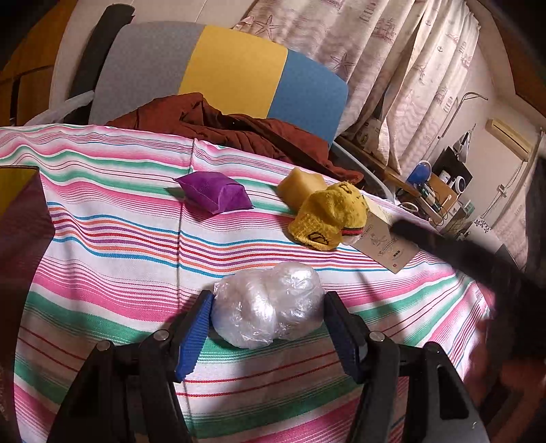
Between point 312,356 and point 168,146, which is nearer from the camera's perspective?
point 312,356

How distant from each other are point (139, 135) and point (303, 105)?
783 millimetres

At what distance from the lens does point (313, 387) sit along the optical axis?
0.10m

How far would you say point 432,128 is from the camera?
1.15 meters

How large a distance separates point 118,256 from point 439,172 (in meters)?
2.74

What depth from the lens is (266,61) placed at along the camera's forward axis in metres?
0.63

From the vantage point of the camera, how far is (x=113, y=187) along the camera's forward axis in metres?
0.15

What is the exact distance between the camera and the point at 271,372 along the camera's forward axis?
0.330 feet

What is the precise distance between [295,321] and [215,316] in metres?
0.04

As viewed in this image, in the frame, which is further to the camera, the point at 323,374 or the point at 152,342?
the point at 323,374

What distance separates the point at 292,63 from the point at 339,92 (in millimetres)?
285

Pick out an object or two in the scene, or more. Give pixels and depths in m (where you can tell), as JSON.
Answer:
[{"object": "cluttered desk", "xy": [436, 190], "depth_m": 1.641}, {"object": "striped tablecloth", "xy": [119, 245], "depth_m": 0.113}, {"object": "brown jacket", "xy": [238, 129]}, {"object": "crumpled clear plastic bag", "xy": [268, 305]}, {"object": "beige card box", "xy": [382, 242], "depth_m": 0.226}, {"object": "yellow lid", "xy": [12, 184]}]

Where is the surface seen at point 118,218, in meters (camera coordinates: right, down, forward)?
(-0.111, -0.014, 0.127)

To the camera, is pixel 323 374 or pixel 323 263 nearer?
pixel 323 374

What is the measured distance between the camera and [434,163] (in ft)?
5.58

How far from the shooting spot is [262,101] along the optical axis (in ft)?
2.39

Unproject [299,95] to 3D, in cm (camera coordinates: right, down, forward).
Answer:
(13.5, -61.9, 75.7)

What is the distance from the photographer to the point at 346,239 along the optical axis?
0.19m
